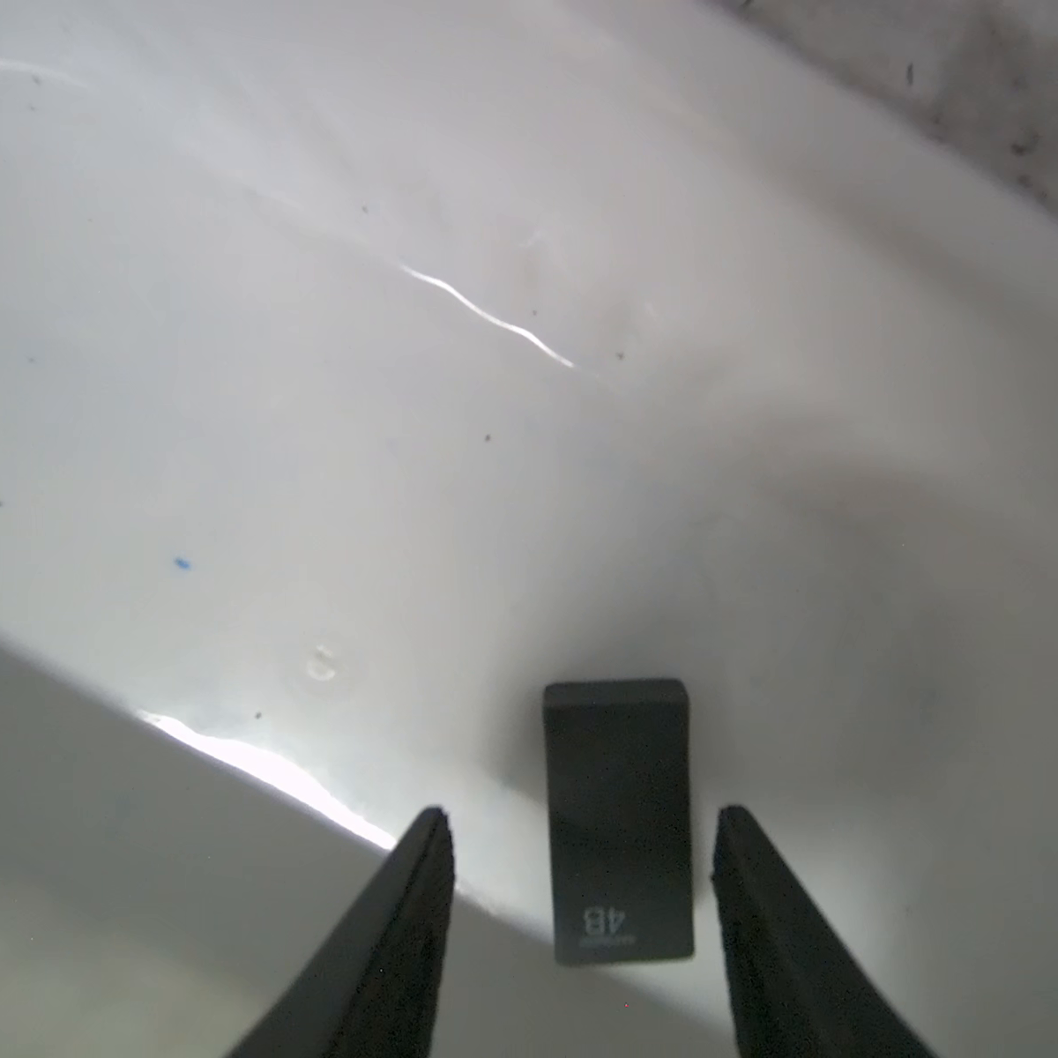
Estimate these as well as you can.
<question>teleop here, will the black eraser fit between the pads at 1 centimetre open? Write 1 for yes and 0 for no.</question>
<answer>0</answer>
